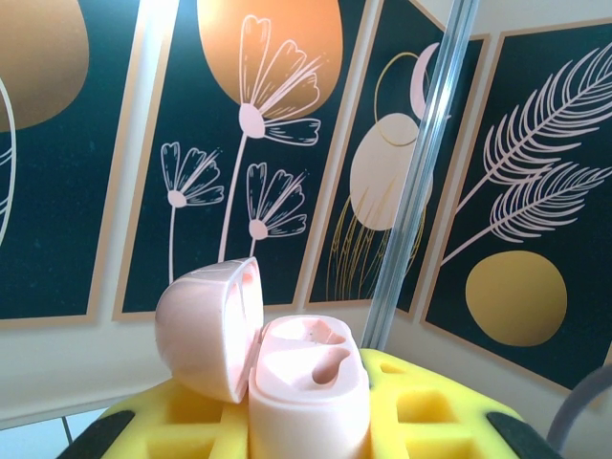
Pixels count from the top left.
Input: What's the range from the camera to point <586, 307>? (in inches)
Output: 24.4 in.
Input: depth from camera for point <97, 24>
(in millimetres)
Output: 410 mm.
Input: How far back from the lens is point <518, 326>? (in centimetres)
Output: 69.1 cm.
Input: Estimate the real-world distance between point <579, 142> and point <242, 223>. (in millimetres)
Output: 592 mm.
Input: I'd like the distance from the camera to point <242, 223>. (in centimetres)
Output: 59.9 cm.
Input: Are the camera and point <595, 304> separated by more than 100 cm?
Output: No.
